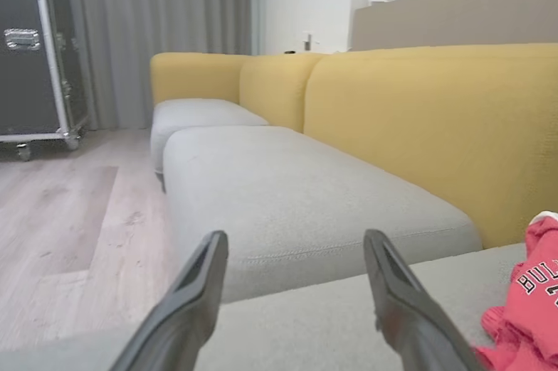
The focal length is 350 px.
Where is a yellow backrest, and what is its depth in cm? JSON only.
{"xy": [500, 124], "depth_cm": 68.7}
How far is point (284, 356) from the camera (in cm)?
28.3
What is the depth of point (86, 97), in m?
2.81
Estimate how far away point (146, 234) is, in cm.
126.1
